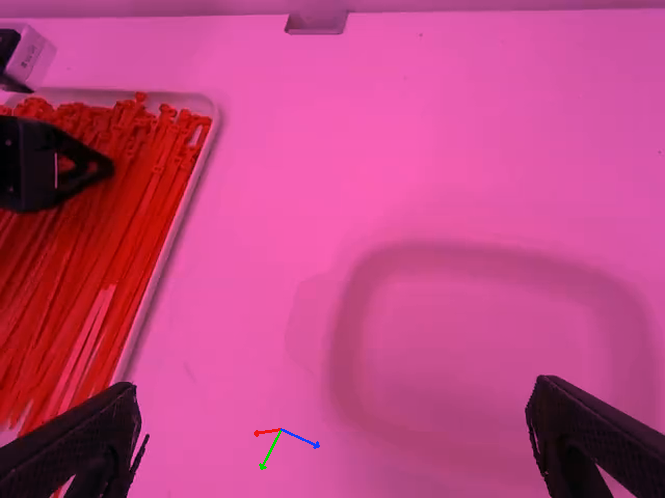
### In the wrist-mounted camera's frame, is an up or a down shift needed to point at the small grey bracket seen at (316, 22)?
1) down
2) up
2)

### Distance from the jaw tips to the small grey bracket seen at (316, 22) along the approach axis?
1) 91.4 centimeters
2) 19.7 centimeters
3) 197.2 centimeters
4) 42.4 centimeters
4)

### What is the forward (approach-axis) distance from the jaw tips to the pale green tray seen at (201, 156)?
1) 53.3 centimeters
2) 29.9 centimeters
2)

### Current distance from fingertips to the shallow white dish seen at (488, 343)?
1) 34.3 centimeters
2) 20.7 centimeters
2)

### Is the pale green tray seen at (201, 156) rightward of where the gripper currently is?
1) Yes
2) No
2)

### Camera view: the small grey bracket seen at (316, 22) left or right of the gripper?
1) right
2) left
2)

